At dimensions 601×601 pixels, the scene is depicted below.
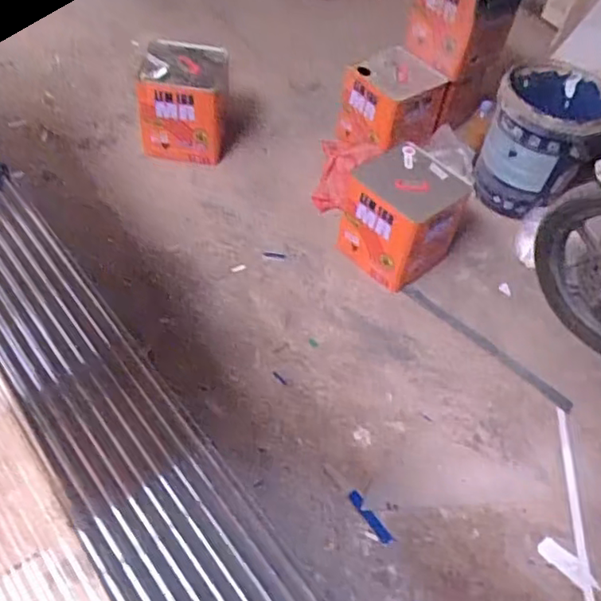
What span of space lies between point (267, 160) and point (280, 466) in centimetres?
90.3

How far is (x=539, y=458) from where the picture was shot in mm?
1371

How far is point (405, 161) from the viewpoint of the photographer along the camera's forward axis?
1.58 meters

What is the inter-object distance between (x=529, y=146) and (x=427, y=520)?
1.02 meters

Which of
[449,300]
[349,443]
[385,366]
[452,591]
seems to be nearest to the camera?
[452,591]

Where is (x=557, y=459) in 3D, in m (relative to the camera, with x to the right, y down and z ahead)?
(0.565, 0.350, 1.373)

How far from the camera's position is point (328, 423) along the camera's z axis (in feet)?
4.46

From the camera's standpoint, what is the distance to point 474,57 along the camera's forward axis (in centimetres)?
177.4

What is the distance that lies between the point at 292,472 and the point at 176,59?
1149 mm

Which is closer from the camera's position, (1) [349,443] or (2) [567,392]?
(1) [349,443]

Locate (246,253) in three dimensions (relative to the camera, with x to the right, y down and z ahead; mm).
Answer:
(-141, -122, 1626)

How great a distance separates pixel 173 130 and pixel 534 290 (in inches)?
42.29

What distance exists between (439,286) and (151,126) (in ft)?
2.97

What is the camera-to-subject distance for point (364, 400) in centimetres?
141.3

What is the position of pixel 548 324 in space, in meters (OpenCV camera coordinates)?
(0.637, 0.062, 1.611)

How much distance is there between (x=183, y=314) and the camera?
1.46 metres

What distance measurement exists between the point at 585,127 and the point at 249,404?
113.4 centimetres

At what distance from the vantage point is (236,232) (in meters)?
1.74

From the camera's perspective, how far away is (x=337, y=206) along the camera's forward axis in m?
1.73

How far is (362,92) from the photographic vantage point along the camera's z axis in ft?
6.08

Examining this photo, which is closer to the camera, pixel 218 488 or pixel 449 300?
pixel 218 488

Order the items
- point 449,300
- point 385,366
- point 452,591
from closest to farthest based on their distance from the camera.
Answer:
point 452,591, point 385,366, point 449,300
